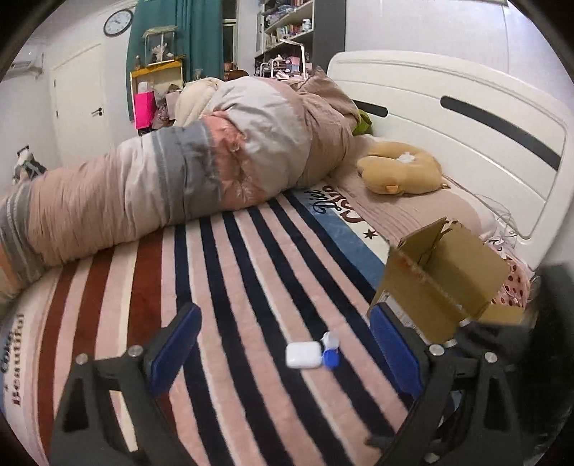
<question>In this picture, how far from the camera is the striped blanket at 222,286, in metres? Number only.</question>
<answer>0.408</answer>
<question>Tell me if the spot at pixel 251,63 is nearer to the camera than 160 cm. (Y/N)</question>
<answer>N</answer>
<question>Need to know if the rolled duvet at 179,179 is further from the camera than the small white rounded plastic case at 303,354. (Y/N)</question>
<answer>Y</answer>
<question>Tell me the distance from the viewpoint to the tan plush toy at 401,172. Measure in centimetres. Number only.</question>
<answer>51.6</answer>
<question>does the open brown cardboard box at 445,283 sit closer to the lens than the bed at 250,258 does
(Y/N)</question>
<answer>Y</answer>
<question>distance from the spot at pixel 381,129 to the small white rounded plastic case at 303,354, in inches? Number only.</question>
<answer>41.4</answer>
